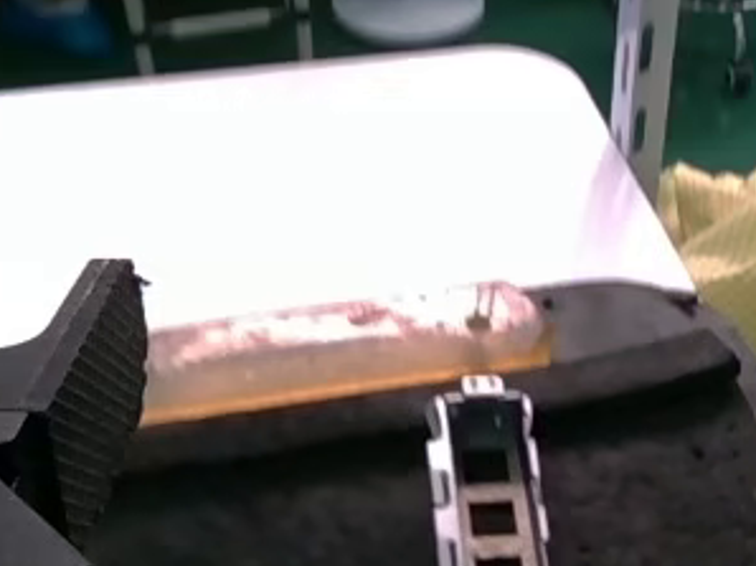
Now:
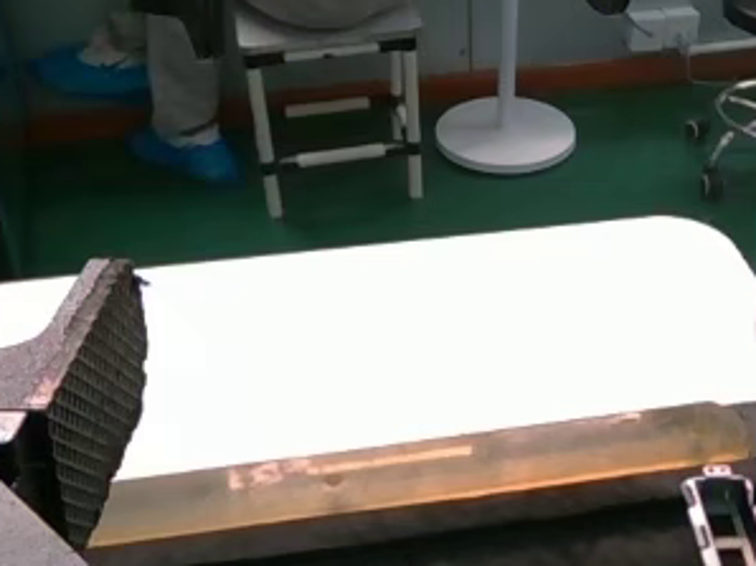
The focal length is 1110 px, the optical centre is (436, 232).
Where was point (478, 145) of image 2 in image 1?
[378, 14]
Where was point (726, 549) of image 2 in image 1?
[488, 504]
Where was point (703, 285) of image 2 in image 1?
[544, 136]
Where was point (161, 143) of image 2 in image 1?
[24, 13]
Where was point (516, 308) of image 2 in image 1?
[275, 163]
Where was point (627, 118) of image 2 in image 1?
out of view
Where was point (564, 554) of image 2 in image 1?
[246, 514]
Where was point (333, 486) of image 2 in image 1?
out of view
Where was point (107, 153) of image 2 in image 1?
out of view
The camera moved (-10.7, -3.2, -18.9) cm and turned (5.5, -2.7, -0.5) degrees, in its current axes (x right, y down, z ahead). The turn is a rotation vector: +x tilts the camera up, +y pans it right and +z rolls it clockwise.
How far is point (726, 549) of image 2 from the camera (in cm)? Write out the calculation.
Match in image 1: (488, 504)
Lens distortion: small
With the camera's turn undone = (488, 504) rotated by (-5.5, 2.7, 0.5) degrees = (540, 622)
Parallax in x = 540 - 726 = -186 px
Pixels from centre = 540 - 436 = 104 px
Depth = (focal length × move right - pixels from centre × move ahead) / parallax = (1110 × (-10.7) - 104 × (-18.9)) / (-186) = (-11877 - (-1965.6)) / (-186) = -9911.4 / (-186) = 53.3 cm
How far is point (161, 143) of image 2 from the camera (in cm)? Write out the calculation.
Match in image 1: (24, 13)
Lens distortion: small
With the camera's turn undone = (24, 13) rotated by (-5.5, 2.7, 0.5) degrees = (89, 121)
Parallax in x = 89 - 161 = -72 px
Pixels from centre = 89 - 436 = -347 px
Depth = (focal length × move right - pixels from centre × move ahead) / parallax = (1110 × (-10.7) - (-347) × (-18.9)) / (-72) = (-11877 - 6558.3) / (-72) = -18435.3 / (-72) = 256.0 cm
